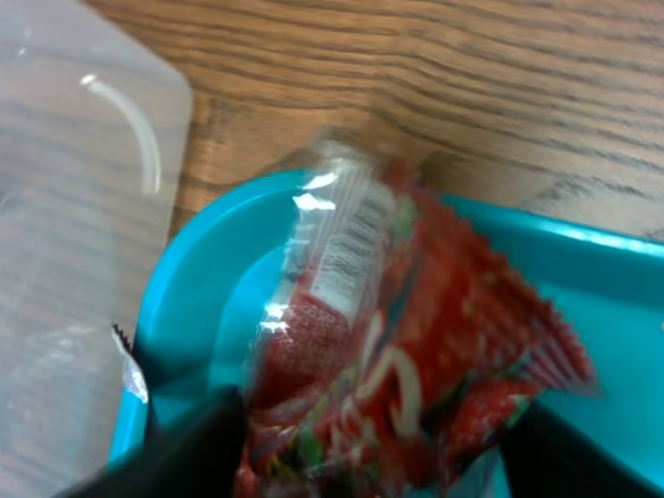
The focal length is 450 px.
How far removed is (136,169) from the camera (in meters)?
0.145

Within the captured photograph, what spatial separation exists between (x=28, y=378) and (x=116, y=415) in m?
0.037

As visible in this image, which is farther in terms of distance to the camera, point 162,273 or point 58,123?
point 58,123

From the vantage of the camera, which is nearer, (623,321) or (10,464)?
(623,321)

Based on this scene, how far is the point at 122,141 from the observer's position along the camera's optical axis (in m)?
0.147

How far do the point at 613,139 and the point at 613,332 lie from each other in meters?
0.047

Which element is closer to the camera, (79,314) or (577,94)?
(577,94)

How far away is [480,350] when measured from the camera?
82 mm

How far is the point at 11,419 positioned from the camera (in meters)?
0.163

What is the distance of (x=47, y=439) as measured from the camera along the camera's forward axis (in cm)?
15.8

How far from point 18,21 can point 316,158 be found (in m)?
0.115

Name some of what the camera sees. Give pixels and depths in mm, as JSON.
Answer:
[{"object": "small red shiny wrapper", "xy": [388, 360], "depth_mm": 77}]

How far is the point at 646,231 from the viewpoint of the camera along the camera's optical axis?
0.100 metres

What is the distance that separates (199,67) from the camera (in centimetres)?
13.9

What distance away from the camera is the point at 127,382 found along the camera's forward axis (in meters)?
0.122

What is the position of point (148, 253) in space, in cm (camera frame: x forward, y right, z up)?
(14.4, -5.6, -0.1)

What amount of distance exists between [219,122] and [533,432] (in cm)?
11.6

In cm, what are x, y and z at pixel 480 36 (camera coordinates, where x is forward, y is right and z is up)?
(11.3, 3.9, 5.5)
